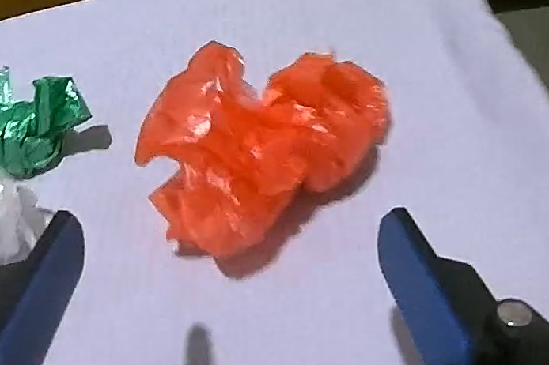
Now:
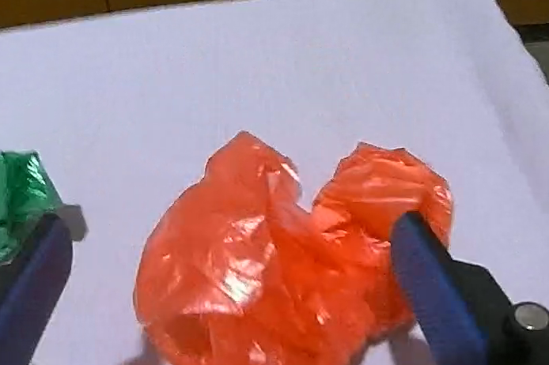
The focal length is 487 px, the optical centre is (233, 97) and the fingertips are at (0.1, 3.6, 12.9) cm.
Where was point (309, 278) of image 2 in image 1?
[251, 129]
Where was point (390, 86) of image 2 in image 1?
[358, 24]
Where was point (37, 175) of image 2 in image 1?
[72, 94]
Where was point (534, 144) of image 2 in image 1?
[476, 63]
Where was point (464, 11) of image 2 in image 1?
out of view
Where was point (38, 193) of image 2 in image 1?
[73, 107]
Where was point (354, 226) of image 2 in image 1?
[289, 99]
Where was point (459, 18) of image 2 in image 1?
out of view
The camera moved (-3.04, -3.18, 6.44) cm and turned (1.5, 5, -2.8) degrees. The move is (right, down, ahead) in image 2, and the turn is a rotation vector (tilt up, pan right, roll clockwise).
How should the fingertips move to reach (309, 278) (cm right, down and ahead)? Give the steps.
Match in image 1: (251, 129)
Lens distortion: too large to triangulate
Estimated depth ≈ 12.1 cm
Right of the camera ≈ 2.0 cm
Down from the camera ≈ 4.8 cm
From the fingertips = (right, down, depth) − fingertips = (2.0, 4.8, 12.1) − (0.1, 3.6, 12.9) = (1.9, 1.2, -0.8) cm
Would the fingertips close on that exact spot? yes
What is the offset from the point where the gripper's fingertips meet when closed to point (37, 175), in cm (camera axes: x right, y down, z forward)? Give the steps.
Match in image 1: (72, 94)
Lens distortion: too large to triangulate
Estimated depth ≈ 18.4 cm
Right of the camera ≈ -7.9 cm
Down from the camera ≈ 3.2 cm
From the fingertips = (right, down, depth) − fingertips = (-7.9, 3.2, 18.4) − (0.1, 3.6, 12.9) = (-8.0, -0.4, 5.5) cm
Would the fingertips close on that exact spot? no
